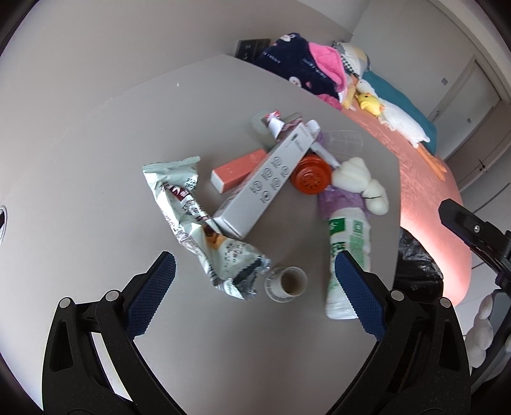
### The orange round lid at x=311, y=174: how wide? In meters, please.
0.04 m

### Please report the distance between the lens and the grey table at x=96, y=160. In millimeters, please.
166 mm

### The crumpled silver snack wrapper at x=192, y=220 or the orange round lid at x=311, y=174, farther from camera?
the orange round lid

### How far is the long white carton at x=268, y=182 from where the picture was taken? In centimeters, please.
17 cm

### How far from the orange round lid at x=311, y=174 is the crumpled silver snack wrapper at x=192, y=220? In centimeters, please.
12 cm

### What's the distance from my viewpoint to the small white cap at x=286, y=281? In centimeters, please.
14 cm

